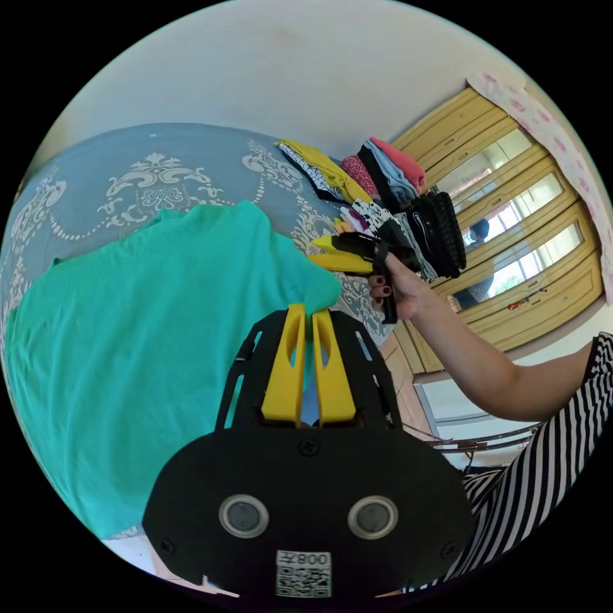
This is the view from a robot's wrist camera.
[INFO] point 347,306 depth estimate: 19.6 inches.
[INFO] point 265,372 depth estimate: 3.0 inches.
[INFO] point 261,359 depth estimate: 3.2 inches.
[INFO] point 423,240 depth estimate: 34.3 inches.
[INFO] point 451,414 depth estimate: 63.5 inches.
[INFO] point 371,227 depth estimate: 24.4 inches.
